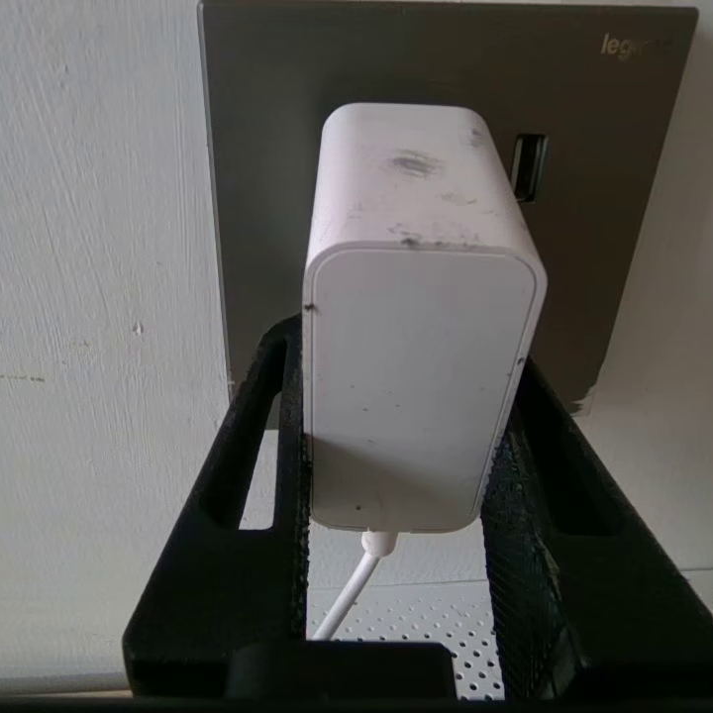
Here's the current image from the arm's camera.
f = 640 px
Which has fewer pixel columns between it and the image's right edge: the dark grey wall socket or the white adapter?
the dark grey wall socket

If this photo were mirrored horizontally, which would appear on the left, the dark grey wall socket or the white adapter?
the dark grey wall socket

